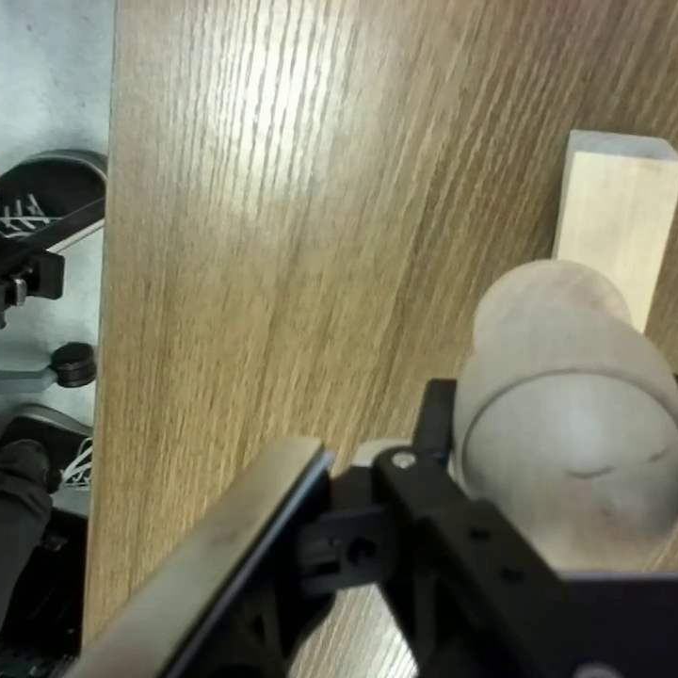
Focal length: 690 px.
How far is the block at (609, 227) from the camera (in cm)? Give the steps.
Physical size ~ 3.1 cm
Edge pixels: (558, 218), (668, 238)
Size in pixels = sqrt((668 - 558)**2 + (238 - 218)**2) = 112 px
Distance = focal length * physical size / size in pixels = 690 * 3.1 / 112 = 19.1 cm
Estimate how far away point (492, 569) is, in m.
0.085
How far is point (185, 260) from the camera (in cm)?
24.7
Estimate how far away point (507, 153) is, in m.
0.215
